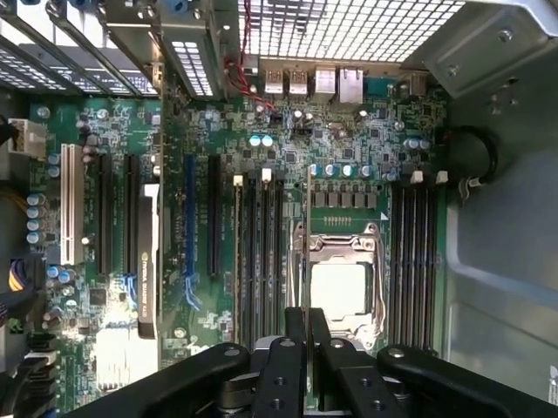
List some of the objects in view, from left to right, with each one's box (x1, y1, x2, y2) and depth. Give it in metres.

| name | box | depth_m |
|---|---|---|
| black cable | [1, 357, 48, 416] | 0.235 |
| green motherboard | [31, 74, 446, 412] | 0.262 |
| white expansion slot | [60, 144, 84, 265] | 0.239 |
| black memory slot | [94, 154, 113, 275] | 0.245 |
| black memory slot | [123, 155, 140, 275] | 0.247 |
| blue expansion slot | [184, 154, 201, 311] | 0.254 |
| black memory slot | [207, 155, 222, 277] | 0.260 |
| red wire | [225, 0, 274, 110] | 0.248 |
| black memory slot | [233, 185, 244, 343] | 0.260 |
| black memory slot | [243, 172, 259, 350] | 0.263 |
| black memory slot | [259, 182, 273, 336] | 0.265 |
| black memory slot | [272, 173, 284, 335] | 0.254 |
| black memory slot | [388, 185, 403, 344] | 0.274 |
| black memory slot | [413, 186, 427, 347] | 0.274 |
| black memory slot | [424, 190, 438, 348] | 0.275 |
| black cable | [451, 125, 499, 185] | 0.229 |

